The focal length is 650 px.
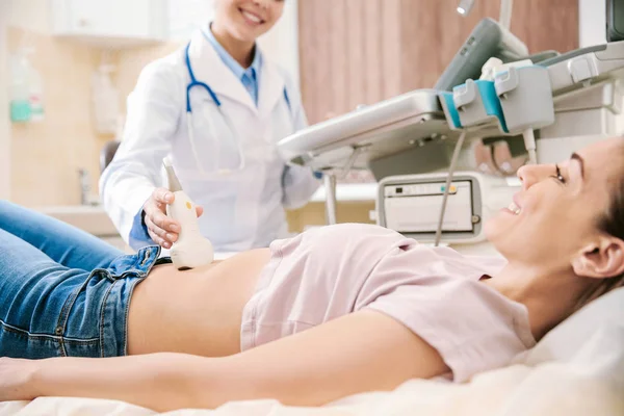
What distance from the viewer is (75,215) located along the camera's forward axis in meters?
2.54

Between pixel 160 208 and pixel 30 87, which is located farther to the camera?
pixel 30 87

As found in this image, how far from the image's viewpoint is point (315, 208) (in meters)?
2.67

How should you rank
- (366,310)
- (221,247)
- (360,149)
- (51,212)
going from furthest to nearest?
(51,212), (221,247), (360,149), (366,310)

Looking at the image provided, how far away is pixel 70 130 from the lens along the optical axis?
9.46 feet

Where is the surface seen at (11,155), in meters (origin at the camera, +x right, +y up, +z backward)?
(-1.21, 0.21, -2.63)

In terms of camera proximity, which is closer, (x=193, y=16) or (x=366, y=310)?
(x=366, y=310)

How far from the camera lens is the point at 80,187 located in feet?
9.49

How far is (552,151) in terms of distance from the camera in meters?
1.32

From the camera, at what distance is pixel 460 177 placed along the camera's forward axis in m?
1.41

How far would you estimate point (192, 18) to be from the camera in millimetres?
2953

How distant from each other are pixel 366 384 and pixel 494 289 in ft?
0.78

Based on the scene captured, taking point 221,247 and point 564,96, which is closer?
point 564,96

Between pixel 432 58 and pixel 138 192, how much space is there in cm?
166

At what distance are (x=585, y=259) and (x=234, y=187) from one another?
1.19 metres

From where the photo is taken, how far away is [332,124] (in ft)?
4.64

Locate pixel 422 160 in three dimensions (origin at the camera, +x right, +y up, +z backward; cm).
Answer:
(28, 12, -163)

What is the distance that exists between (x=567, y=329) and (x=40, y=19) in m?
2.66

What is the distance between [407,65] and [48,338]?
2072 mm

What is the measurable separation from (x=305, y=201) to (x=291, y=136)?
538 mm

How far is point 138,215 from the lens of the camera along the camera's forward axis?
1320 mm

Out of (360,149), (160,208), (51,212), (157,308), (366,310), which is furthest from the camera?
(51,212)

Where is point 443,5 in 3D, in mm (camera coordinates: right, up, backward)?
(533, 820, -2641)
